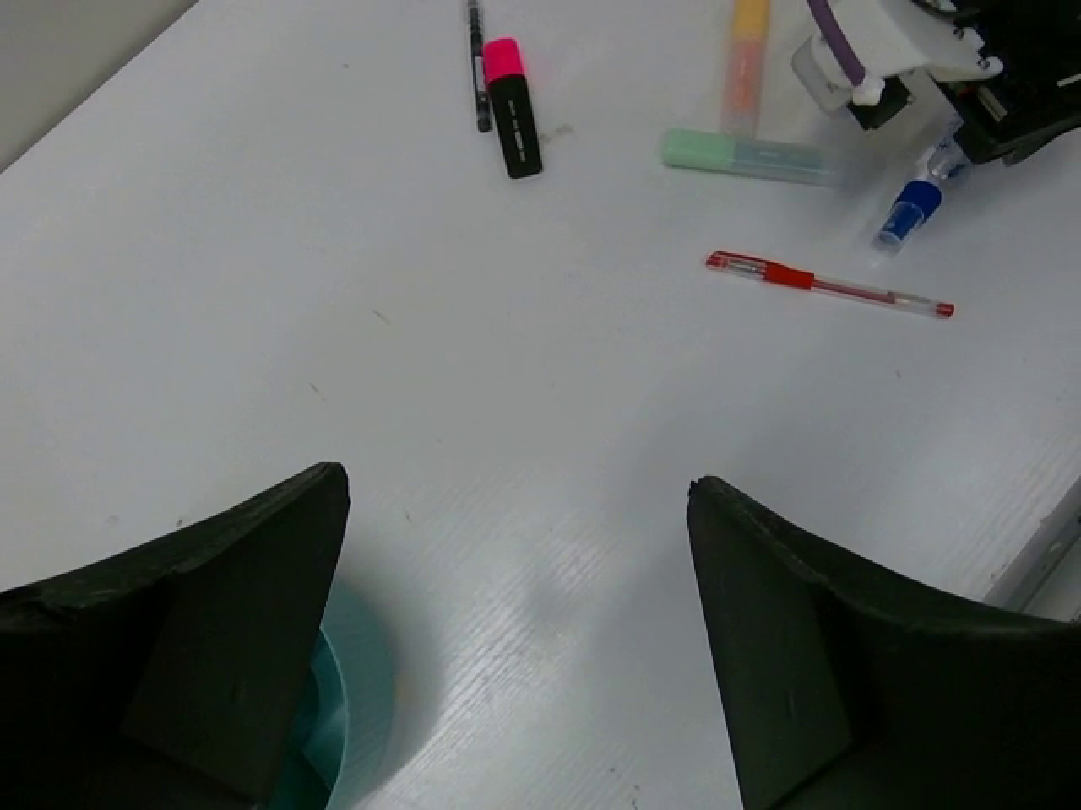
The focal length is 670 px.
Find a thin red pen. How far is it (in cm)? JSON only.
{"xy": [830, 286], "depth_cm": 41.0}
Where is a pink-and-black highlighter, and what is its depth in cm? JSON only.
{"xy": [512, 110], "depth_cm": 45.3}
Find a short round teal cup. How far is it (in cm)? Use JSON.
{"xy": [355, 702], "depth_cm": 29.3}
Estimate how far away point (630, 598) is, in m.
0.38
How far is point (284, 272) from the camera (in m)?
0.46
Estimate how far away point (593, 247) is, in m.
0.44
